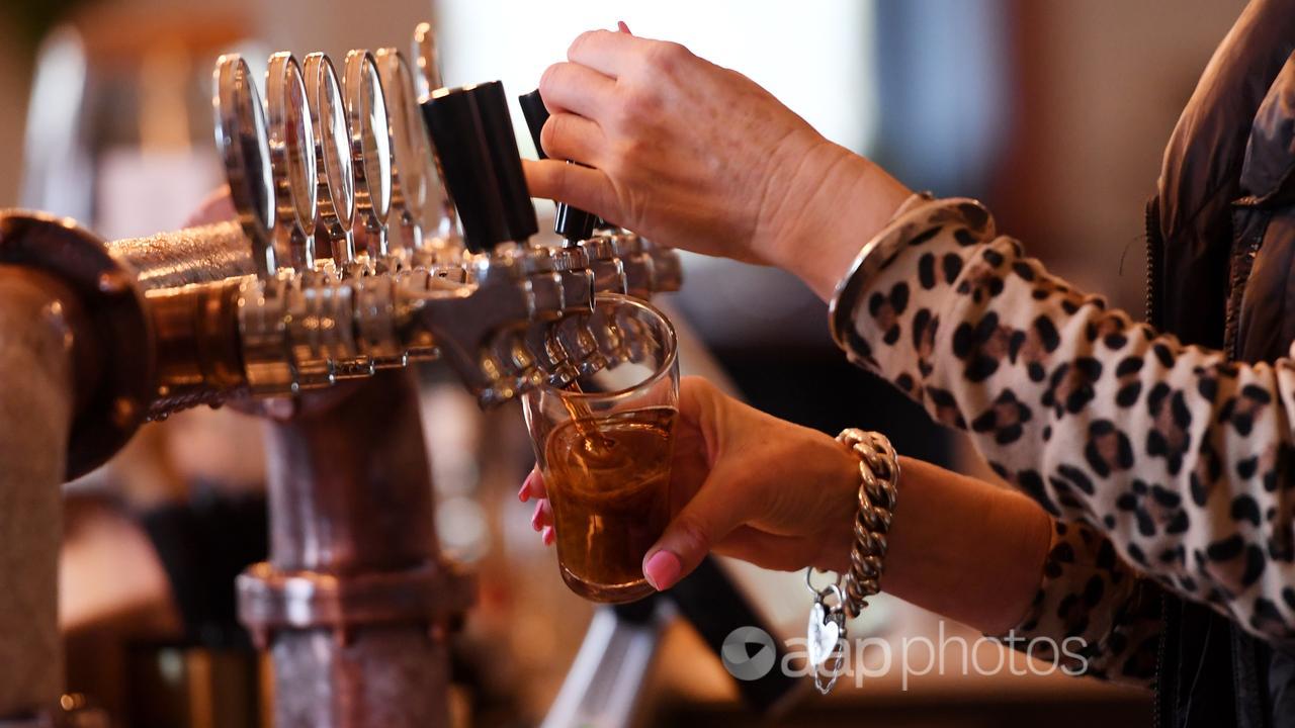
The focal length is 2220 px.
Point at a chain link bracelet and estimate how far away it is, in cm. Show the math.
Location: (860, 557)
Opposite edges: (822, 692), (883, 436)
Size in the image = sqrt((883 - 822)^2 + (692 - 436)^2) = 263 px
Actual size: about 11.3 cm
Depth = focal length * actual size / size in the image = 2220 * 11.3 / 263 = 95.4 cm
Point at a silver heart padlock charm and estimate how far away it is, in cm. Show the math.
Location: (826, 639)
Opposite edges: (824, 694), (829, 584)
Size in the image = sqrt((829 - 824)^2 + (694 - 584)^2) = 110 px
Actual size: about 4.6 cm
Depth = focal length * actual size / size in the image = 2220 * 4.6 / 110 = 92.8 cm
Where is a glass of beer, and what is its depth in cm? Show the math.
Location: (610, 447)
Opposite edges: (597, 600), (623, 297)
Size in the image = sqrt((623 - 597)^2 + (600 - 297)^2) = 304 px
Actual size: about 11.8 cm
Depth = focal length * actual size / size in the image = 2220 * 11.8 / 304 = 86.2 cm
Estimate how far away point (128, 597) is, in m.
1.25
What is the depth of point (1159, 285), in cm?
94.4
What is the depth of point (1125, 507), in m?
0.80
